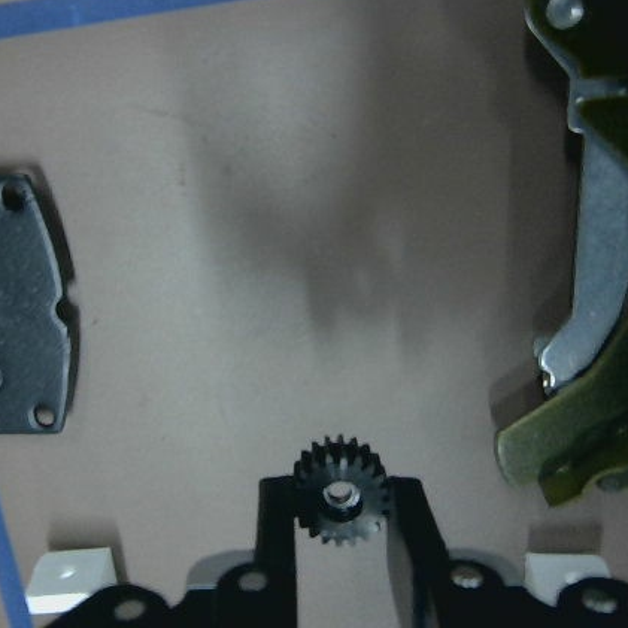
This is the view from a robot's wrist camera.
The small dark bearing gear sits 15.6 centimetres from the camera.
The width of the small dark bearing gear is 2.1 centimetres.
